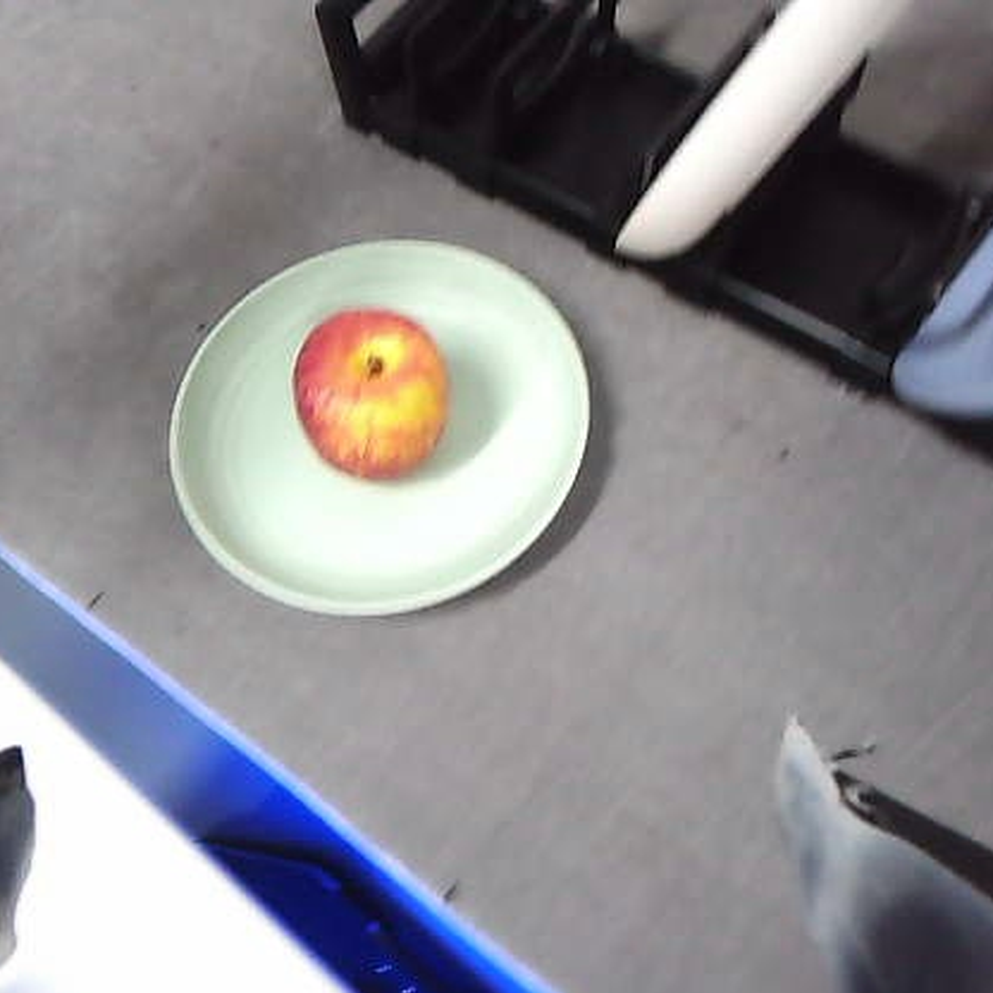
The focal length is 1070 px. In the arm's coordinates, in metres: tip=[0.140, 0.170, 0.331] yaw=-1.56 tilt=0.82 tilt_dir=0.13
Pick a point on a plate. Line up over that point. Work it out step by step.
Plate: at (471, 454)
Going straight down, the gripper lands at: (511, 983)
Offset right in the image ≈ -0.011 m
Offset up in the image ≈ 0.234 m
Image right, in the arm's axes = (cos(yaw), sin(yaw)) = (cos(-1.56), sin(-1.56)) = (0.011, -1.000)
Image up, in the arm's axes = (-sin(yaw), cos(yaw)) = (1.000, 0.011)
Move = offset right × image right + offset up × image up = -0.011 × (0.011, -1.000) + 0.234 × (1.000, 0.011) = (0.234, 0.014) m
New position = tip + move = (0.140, 0.170) + (0.234, 0.014) = (0.374, 0.184) m
Length of the move = √(0.234² + 0.014²) = 0.234 m
Lined up already (within 0.02 m)? 0.234 ≥ 0.02, so no
